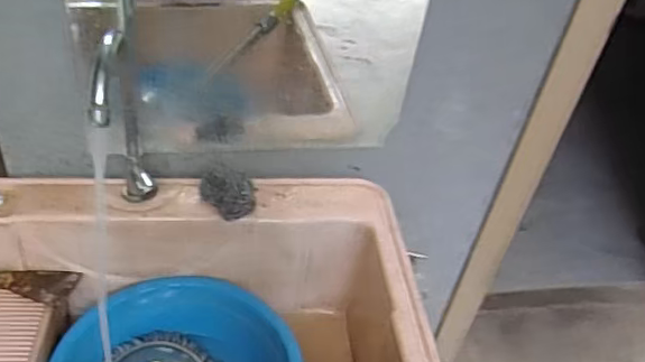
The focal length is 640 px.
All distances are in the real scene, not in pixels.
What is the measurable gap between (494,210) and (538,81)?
29.0 centimetres

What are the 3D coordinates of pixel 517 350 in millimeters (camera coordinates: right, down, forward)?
(525, 460, 1770)

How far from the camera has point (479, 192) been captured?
1202 millimetres

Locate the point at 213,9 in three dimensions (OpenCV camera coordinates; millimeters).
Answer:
(-245, -383, 1435)

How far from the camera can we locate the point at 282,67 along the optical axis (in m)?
1.498

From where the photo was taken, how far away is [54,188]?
903mm

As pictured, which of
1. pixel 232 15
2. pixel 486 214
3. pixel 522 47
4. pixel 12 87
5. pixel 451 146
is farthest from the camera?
pixel 232 15

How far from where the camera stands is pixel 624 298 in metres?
1.899

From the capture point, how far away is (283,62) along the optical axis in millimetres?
1483

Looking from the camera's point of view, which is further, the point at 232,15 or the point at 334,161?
the point at 232,15

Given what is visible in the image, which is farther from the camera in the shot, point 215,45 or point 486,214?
point 215,45

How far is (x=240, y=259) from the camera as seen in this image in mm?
993

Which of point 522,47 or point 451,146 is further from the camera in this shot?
point 451,146

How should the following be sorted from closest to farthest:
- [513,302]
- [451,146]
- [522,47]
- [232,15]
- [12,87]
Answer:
[12,87] → [522,47] → [451,146] → [232,15] → [513,302]

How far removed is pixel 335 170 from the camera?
3.534ft

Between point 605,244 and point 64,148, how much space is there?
1.626 m

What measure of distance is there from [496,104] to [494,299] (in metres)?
1.080

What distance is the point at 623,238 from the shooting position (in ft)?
6.580

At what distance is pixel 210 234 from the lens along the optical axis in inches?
37.22

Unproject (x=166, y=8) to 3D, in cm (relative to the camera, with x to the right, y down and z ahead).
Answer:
(-35.1, -38.6, 142.9)

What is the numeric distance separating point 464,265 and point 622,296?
0.817 m

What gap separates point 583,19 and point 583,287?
116.2 centimetres

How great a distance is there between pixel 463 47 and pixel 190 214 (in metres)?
0.472
